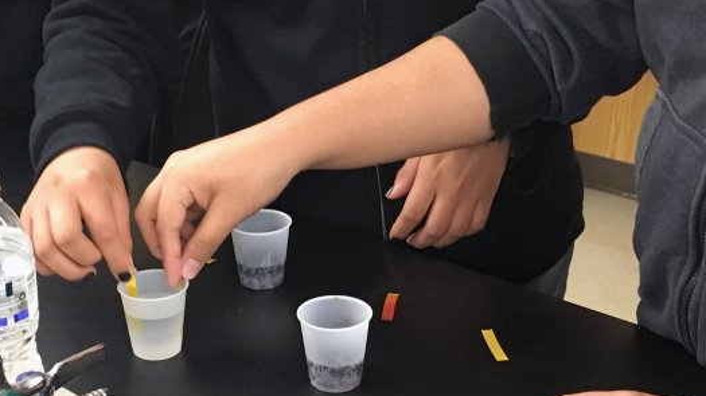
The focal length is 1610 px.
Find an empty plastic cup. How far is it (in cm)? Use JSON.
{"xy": [335, 341], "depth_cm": 133.5}
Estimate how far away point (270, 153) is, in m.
1.42
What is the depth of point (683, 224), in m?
1.34
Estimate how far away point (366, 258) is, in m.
1.56
